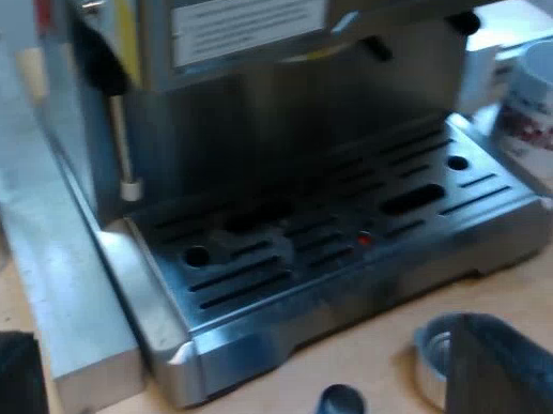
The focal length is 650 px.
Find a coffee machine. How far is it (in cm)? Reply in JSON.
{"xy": [279, 179], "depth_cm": 49.3}
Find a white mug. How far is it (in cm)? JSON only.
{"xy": [528, 125], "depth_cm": 55.2}
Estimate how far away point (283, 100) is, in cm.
46.4
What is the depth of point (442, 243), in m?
0.450
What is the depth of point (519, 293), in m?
0.490
